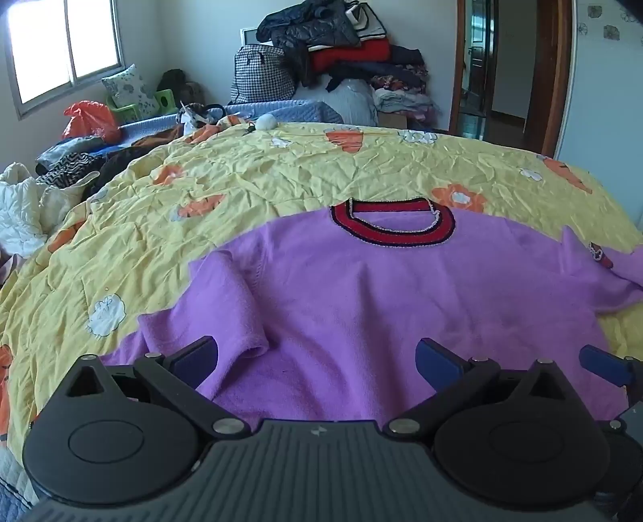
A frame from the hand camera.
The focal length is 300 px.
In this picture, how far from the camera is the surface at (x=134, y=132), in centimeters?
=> 110.0 centimeters
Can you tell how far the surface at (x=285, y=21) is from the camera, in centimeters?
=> 156.5 centimeters
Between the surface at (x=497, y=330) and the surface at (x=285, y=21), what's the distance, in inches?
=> 89.1 inches
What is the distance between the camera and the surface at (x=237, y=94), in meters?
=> 1.749 meters
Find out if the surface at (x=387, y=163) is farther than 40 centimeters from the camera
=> yes
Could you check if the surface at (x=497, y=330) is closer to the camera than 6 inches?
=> no
